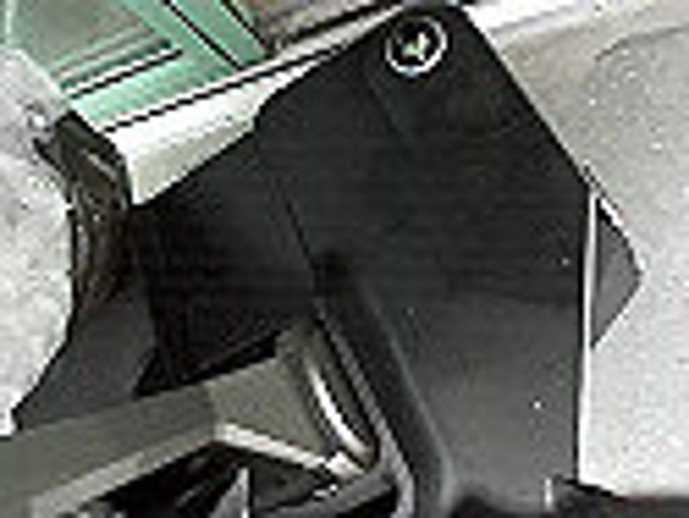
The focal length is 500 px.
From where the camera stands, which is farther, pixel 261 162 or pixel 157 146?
pixel 157 146

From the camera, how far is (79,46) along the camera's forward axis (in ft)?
3.029

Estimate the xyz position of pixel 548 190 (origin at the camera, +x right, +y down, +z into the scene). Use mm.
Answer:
(165, -56, 410)

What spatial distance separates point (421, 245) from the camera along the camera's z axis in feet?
1.423

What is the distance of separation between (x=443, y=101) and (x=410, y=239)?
13.2 centimetres

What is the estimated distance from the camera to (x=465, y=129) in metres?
0.445

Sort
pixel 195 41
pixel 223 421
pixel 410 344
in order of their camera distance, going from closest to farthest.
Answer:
pixel 223 421 → pixel 410 344 → pixel 195 41

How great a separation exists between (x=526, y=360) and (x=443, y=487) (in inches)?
4.57

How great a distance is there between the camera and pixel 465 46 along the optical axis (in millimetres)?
461

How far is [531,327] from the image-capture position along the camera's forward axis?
0.392 meters

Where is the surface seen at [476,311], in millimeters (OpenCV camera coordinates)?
(107, 42, 407)

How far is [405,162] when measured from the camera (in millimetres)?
456

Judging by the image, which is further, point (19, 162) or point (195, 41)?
point (195, 41)

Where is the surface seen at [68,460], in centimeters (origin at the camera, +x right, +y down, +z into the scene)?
(-11.1, 8.1, 19.7)

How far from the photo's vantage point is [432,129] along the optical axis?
45.4 centimetres

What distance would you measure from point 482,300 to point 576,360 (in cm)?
8.0

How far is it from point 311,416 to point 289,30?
693 millimetres

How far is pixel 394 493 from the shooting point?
1.280ft

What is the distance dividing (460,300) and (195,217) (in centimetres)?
29.5

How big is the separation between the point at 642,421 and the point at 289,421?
527mm

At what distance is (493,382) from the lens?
0.391m

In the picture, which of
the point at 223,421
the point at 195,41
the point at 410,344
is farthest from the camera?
the point at 195,41

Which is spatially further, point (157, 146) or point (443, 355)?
point (157, 146)
